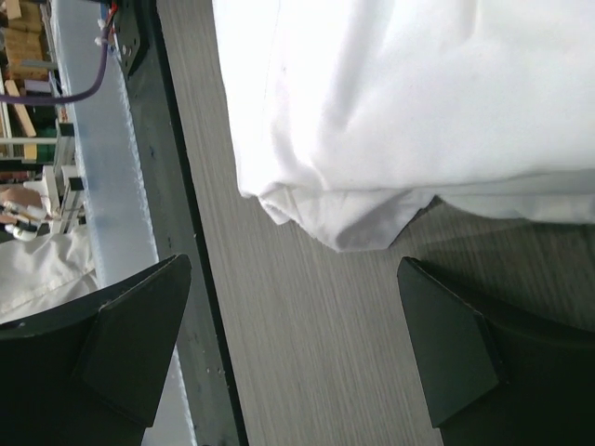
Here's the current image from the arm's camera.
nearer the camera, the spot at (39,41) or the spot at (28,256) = the spot at (28,256)
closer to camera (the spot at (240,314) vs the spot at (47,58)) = the spot at (240,314)
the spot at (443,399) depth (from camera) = 10.5 cm
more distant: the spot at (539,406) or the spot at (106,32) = the spot at (106,32)
